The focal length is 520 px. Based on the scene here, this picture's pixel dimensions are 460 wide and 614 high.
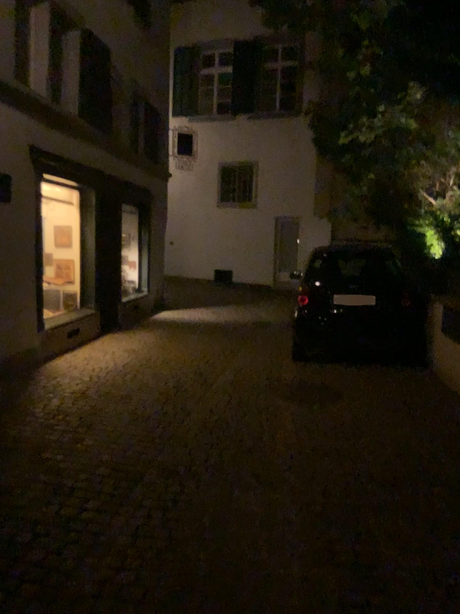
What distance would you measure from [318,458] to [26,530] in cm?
198

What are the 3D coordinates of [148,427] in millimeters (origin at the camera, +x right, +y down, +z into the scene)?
(-663, 1043, 4270)

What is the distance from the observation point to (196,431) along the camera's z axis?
13.8ft

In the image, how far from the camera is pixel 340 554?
2.54 metres

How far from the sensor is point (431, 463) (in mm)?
3645

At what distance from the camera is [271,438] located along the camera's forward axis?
13.4 feet

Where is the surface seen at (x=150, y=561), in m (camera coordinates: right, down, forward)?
(-0.37, 1.24, 2.47)

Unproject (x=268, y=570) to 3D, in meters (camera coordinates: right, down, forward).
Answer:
(0.18, 1.25, 2.41)

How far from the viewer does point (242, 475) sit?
3412 millimetres

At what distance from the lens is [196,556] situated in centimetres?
250

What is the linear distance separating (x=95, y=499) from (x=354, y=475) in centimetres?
167

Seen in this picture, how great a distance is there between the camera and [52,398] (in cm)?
472

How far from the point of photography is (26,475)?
3.28 m

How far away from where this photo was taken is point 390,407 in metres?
4.70
